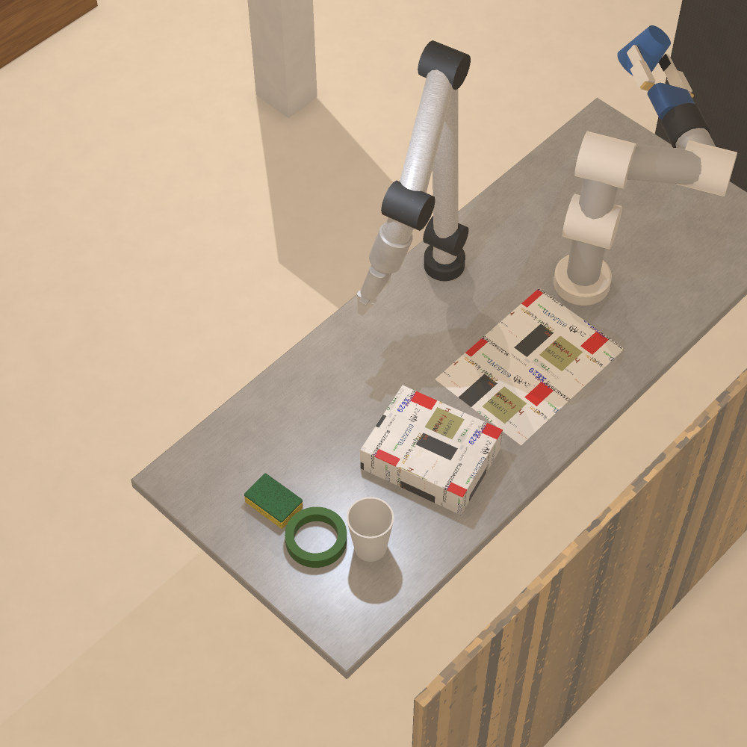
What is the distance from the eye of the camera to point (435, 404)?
278.4 cm

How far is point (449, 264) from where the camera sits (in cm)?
300.5

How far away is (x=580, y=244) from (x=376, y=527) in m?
0.658

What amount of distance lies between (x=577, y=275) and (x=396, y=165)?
4.261 ft

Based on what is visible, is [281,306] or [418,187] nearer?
[418,187]

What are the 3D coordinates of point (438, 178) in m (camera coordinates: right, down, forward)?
(0.117, -0.348, 2.789)

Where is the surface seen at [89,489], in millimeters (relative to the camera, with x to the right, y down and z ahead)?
(-651, 266, 3583)

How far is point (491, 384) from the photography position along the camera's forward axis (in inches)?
113.60

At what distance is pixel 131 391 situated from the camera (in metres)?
3.741

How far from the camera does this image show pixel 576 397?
2869mm

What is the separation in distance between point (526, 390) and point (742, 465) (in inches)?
19.81

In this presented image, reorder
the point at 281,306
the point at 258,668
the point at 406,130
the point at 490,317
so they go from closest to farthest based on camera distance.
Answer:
the point at 490,317, the point at 258,668, the point at 281,306, the point at 406,130

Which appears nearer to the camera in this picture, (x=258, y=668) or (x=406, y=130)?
(x=258, y=668)

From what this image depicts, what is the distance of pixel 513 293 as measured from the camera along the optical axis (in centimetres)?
300.9

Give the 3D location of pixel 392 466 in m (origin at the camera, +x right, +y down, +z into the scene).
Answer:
(0.033, 0.162, 2.717)

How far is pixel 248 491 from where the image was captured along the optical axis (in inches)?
107.15

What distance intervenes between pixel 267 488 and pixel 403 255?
1.573 ft

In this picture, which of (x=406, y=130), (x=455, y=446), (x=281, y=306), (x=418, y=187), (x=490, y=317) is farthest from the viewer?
(x=406, y=130)

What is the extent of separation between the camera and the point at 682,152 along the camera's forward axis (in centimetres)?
280.1

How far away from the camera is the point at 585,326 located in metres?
2.962

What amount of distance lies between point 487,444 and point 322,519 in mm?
316

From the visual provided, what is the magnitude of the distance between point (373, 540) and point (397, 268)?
0.455 m

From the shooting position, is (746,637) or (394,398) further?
(746,637)
